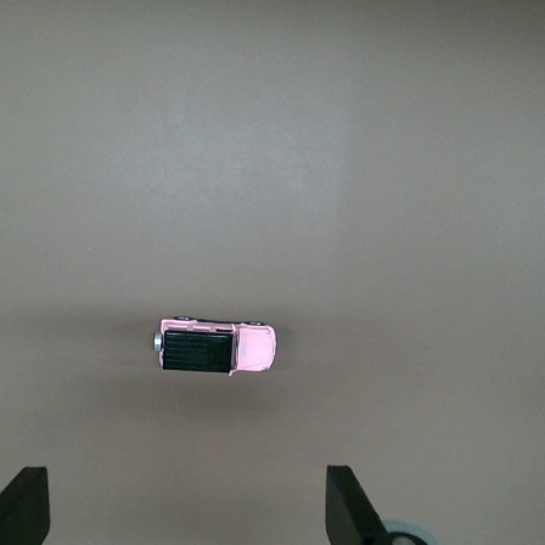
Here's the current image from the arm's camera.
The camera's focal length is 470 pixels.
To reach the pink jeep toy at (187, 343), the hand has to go left.
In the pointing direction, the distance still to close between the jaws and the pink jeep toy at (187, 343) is 32.5 cm.
